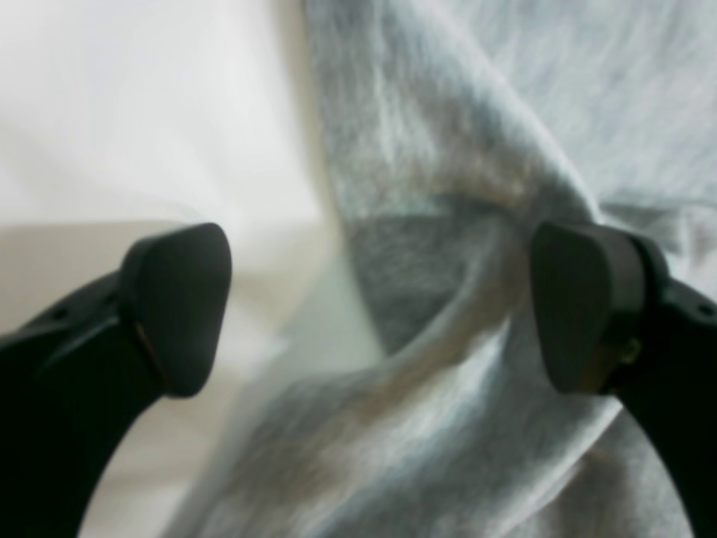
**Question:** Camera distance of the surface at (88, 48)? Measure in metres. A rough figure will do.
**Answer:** Estimated at 0.12 metres.

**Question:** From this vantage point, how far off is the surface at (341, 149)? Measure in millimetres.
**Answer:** Maybe 112 millimetres.

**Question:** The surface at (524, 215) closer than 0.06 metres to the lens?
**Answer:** Nope

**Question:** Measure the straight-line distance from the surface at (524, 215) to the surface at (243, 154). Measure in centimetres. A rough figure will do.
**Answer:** About 9 centimetres apart.

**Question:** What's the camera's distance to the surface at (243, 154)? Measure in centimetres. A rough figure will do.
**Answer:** It's about 13 centimetres away.

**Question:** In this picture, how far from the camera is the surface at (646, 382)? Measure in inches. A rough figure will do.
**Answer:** I'd estimate 3 inches.

